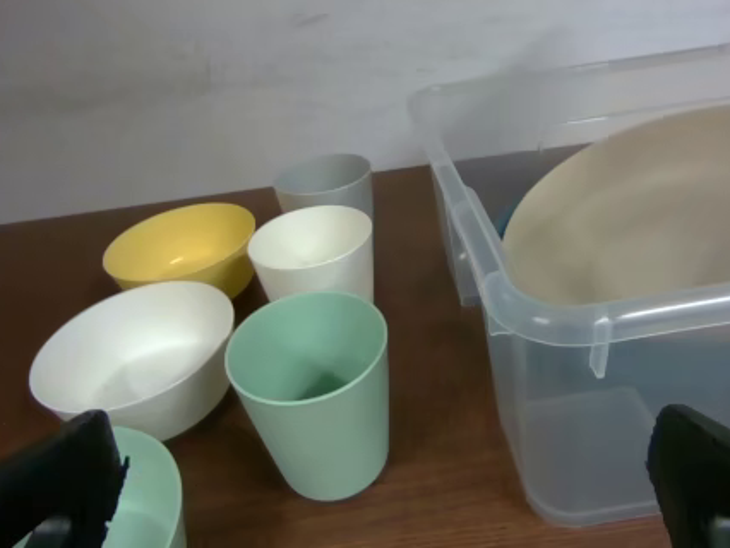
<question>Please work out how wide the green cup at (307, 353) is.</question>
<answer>About 62 millimetres, judging by the image.</answer>
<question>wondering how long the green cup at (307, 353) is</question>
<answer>I'd put the green cup at (307, 353) at 98 millimetres.</answer>
